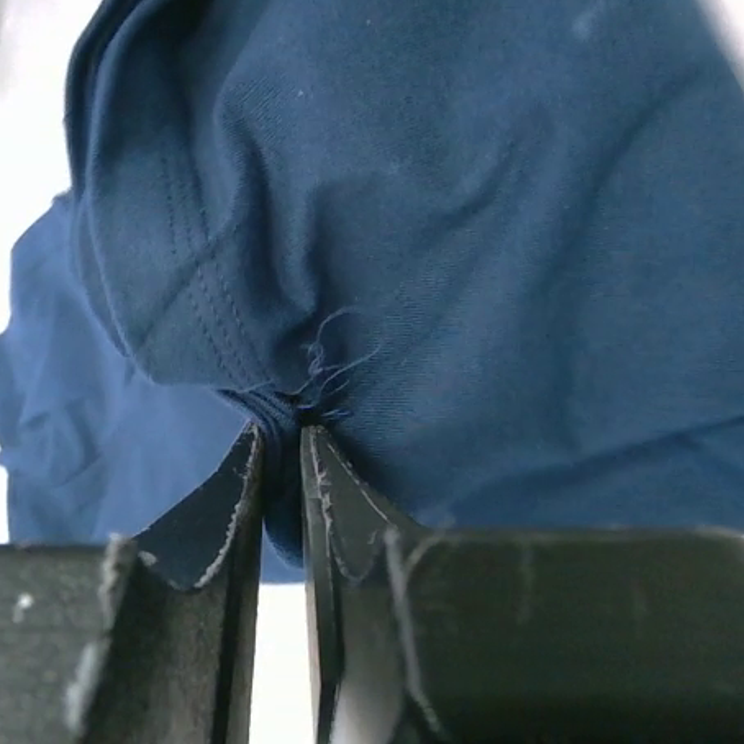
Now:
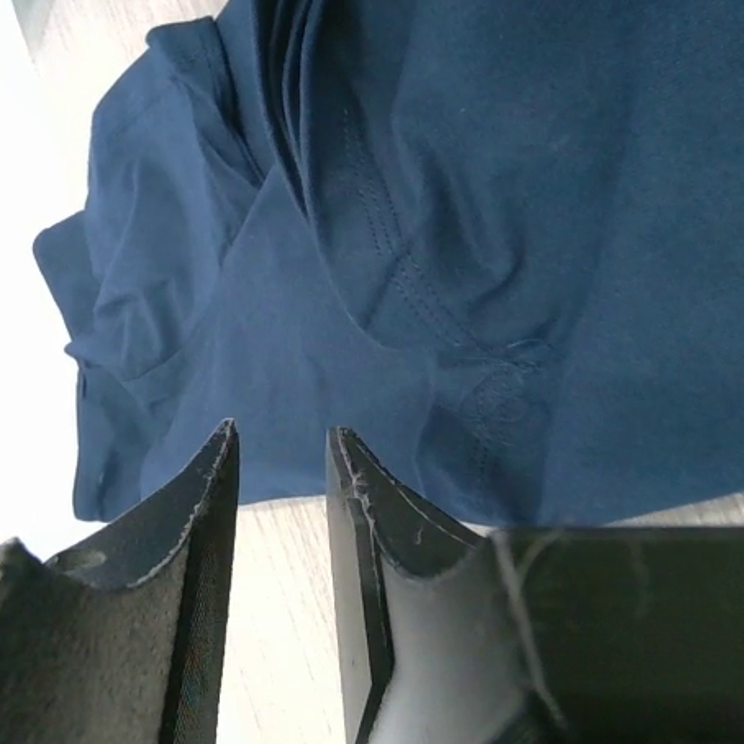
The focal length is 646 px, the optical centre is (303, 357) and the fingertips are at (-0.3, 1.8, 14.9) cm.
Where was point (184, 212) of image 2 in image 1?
[95, 343]
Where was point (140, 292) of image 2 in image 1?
[59, 408]
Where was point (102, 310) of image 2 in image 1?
[26, 424]
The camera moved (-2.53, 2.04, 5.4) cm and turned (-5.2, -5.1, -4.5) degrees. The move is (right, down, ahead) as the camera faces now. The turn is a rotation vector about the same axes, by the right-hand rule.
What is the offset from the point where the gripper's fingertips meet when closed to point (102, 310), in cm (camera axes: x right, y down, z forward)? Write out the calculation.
Same point in image 1: (26, 424)
Lens distortion: small
Corrected for the turn = (26, 424) rotated by (5.2, 5.1, 4.5) degrees = (91, 345)
Shift in y = 345 − 310 = 35 px
Pixels from centre = 345 − 357 = -12 px
Depth = (focal length × move down − pixels from centre × move ahead) ÷ shift = (646 × 2.04 − (-12) × 5.4) ÷ 35 = (1317.84 − (-64.8)) ÷ 35 = 1382.64 ÷ 35 = 39.5 cm
Right of the camera = (x − centre x) × depth ÷ focal length = (102 − 303) × 39.5 ÷ 646 = -12.3 cm
Down from the camera = (y − centre y) × depth ÷ focal length = (310 − 357) × 39.5 ÷ 646 = -2.9 cm
Offset = (right, down, depth) − fingertips = (-12.3, -2.9, 39.5) − (-0.3, 1.8, 14.9) = (-12.0, -4.7, 24.6) cm
If I closed now, would that point be between the fingertips? no
